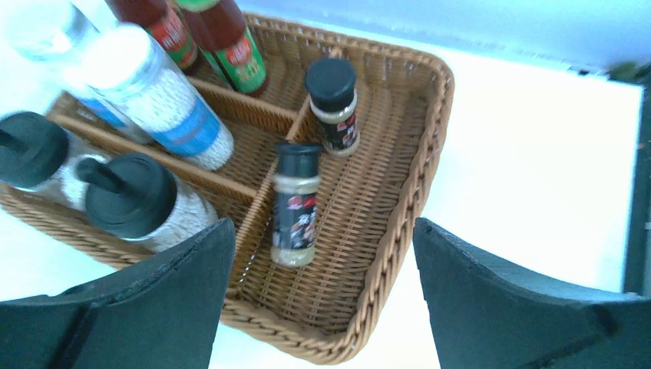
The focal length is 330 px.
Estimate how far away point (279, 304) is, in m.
0.301
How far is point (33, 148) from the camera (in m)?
0.267
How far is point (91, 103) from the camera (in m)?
0.313
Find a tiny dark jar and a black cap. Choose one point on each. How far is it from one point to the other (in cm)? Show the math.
Tiny dark jar: pixel (331, 77), depth: about 25.8 cm
Black cap: pixel (34, 144), depth: about 26.9 cm
Offset across the image: about 24.9 cm
Depth offset = 26.9 - 25.8 = 1.1 cm
Total distance = sqrt(offset across the image^2 + depth offset^2) = sqrt(24.9^2 + 1.1^2) = 24.9 cm
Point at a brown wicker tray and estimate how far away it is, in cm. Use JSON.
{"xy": [308, 307], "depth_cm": 29.8}
